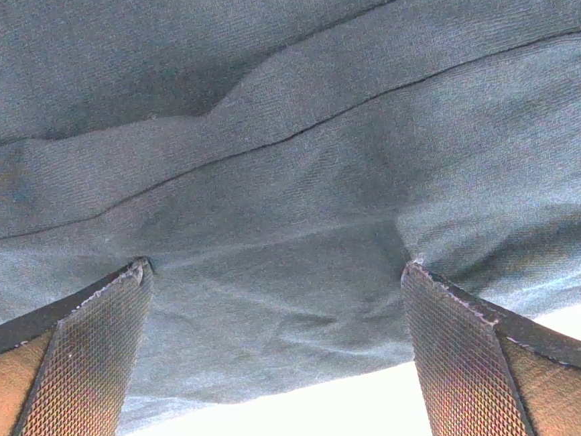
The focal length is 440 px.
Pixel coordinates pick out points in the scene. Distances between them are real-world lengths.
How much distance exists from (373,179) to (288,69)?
0.040 m

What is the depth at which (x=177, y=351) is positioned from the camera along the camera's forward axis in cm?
17.4

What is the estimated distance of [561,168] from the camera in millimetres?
128

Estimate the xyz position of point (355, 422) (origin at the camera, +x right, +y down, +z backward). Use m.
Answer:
(0.032, 0.102, -0.218)

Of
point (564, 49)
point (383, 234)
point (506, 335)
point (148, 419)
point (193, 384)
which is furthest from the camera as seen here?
point (148, 419)

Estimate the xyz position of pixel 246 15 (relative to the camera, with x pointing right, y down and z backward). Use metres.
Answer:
(-0.011, -0.048, -0.103)

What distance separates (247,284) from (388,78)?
0.270ft

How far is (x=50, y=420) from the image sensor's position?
3.26 inches

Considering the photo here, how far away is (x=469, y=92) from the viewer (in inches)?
4.46

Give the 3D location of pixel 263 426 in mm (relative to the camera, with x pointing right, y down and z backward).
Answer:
(-14, 104, -217)

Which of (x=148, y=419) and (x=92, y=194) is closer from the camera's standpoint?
(x=92, y=194)

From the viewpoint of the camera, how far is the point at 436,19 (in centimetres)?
10.4

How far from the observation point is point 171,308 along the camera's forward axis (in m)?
0.160

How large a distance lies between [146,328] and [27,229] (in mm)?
57

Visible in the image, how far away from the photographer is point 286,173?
0.410 feet

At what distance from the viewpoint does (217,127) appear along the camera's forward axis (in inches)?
4.64

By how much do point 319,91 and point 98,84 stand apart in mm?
58

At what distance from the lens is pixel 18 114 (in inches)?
4.53

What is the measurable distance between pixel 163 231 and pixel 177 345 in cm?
6.1

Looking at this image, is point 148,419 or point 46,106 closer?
point 46,106

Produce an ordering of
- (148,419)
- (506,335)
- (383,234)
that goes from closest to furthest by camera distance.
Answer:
(506,335)
(383,234)
(148,419)

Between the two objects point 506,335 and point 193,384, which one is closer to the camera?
point 506,335

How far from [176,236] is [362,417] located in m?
0.143
